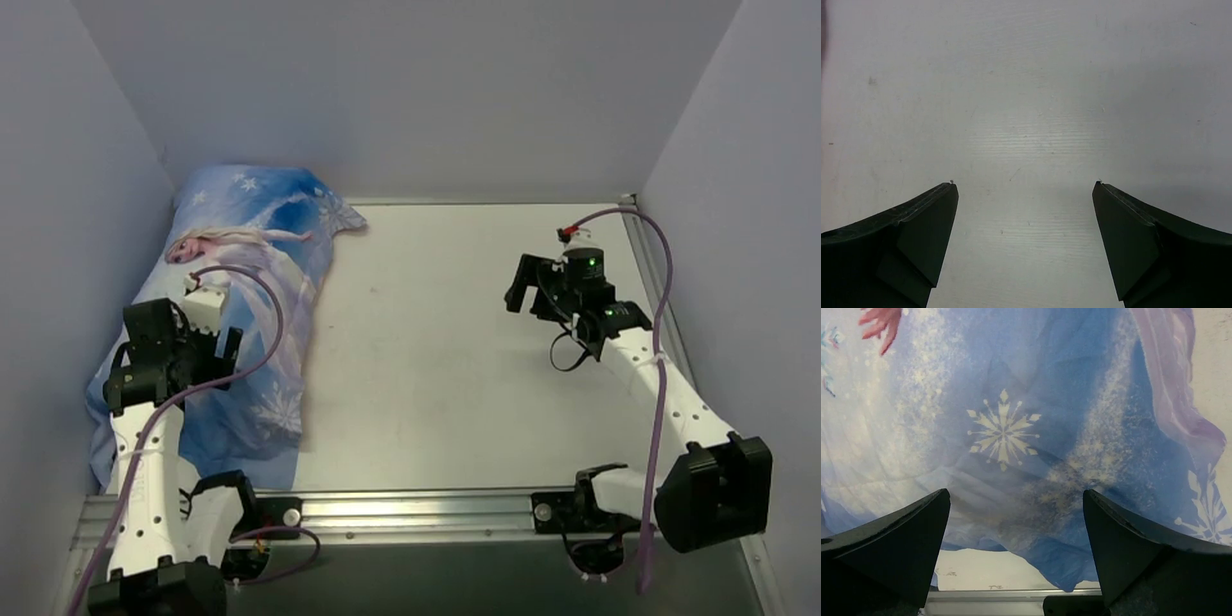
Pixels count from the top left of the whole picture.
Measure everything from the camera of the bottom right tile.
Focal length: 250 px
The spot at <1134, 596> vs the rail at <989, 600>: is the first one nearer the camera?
Yes.
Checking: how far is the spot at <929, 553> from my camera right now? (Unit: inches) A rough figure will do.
Roughly 5 in.
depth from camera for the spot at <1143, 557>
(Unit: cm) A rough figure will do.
It's roughly 7 cm from the lens.
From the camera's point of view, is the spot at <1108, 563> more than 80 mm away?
Yes.
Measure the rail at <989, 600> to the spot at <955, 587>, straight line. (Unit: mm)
Roughly 55 mm.
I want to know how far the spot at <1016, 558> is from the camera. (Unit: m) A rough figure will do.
0.34 m or so.
